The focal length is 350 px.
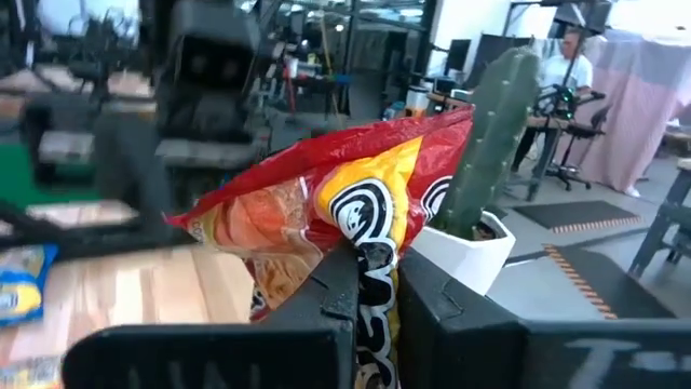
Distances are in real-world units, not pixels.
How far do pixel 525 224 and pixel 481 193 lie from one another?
2.975 metres

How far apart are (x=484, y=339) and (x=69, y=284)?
0.548 meters

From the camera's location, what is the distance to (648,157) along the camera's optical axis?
166.78 inches

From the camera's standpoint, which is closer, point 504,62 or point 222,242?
point 222,242

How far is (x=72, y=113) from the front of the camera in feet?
0.587

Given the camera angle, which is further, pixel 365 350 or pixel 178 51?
pixel 178 51

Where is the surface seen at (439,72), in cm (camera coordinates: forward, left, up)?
(498.9, -136.7, 169.0)

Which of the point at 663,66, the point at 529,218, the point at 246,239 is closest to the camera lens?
the point at 246,239

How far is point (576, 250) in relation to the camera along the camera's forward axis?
8.796 ft

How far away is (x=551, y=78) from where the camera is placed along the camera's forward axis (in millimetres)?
3469

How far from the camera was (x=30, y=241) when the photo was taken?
1.517ft

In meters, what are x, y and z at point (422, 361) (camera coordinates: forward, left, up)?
(0.066, -0.015, -0.032)

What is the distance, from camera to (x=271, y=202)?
0.372ft

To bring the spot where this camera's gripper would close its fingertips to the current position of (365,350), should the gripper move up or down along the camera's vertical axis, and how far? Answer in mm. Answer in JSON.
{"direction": "down", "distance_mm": 19}

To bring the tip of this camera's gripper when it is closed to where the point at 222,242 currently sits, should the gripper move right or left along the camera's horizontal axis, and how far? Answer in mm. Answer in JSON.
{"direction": "left", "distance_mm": 53}

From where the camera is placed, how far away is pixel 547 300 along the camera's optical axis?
79.20 inches

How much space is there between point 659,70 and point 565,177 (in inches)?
59.70

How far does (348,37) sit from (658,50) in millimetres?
3700

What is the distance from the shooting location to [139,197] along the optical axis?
0.176 m

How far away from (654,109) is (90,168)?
5.499 metres

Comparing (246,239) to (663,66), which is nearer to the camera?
(246,239)

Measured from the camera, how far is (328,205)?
96 millimetres

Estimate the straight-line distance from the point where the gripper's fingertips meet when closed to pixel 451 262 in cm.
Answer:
32.8

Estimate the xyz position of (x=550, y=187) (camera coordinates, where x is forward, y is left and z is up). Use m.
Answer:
(4.127, -2.433, 0.055)

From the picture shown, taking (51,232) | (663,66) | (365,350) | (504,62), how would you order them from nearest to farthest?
1. (365,350)
2. (504,62)
3. (51,232)
4. (663,66)

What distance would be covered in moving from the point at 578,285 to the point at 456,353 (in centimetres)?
266.5

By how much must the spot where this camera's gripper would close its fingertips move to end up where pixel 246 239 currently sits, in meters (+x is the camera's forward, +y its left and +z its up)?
(0.008, 0.043, 0.003)
